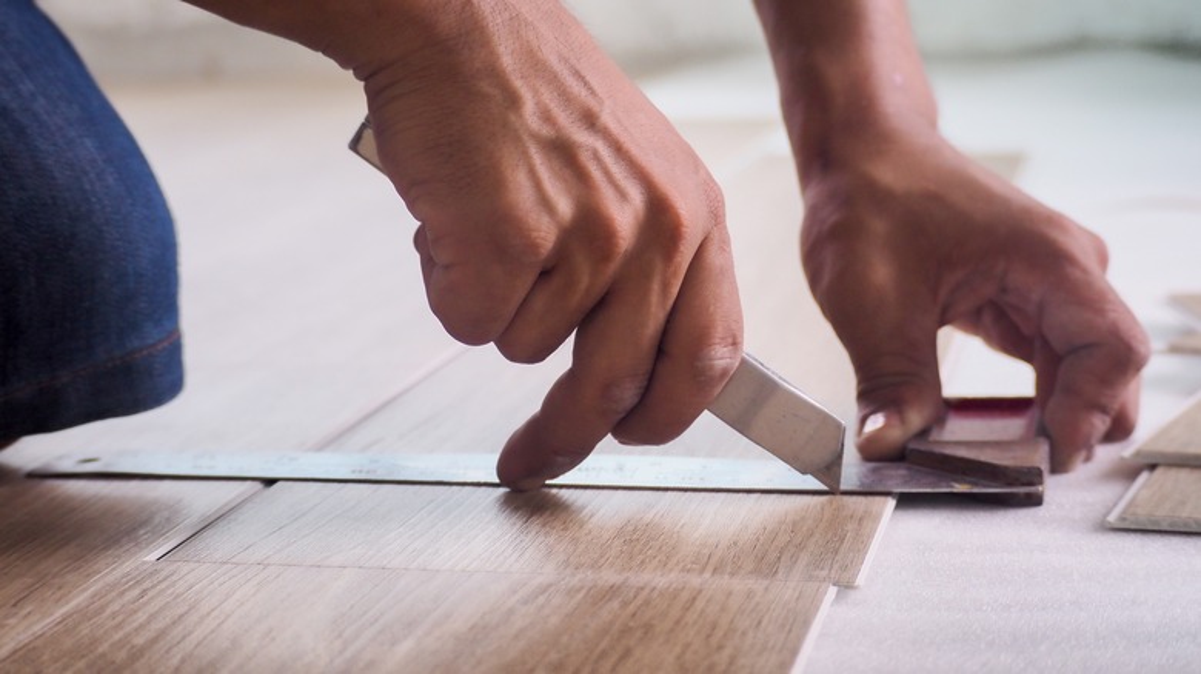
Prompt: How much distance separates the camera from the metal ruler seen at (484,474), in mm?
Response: around 641 mm

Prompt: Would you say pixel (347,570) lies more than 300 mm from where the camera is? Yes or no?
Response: yes

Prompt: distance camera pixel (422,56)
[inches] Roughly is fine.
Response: around 21 in

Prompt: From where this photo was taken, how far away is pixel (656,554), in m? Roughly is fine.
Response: around 0.57 m

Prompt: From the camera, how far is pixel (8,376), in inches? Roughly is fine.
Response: around 26 in

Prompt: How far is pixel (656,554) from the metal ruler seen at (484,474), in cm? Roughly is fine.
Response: around 8 cm

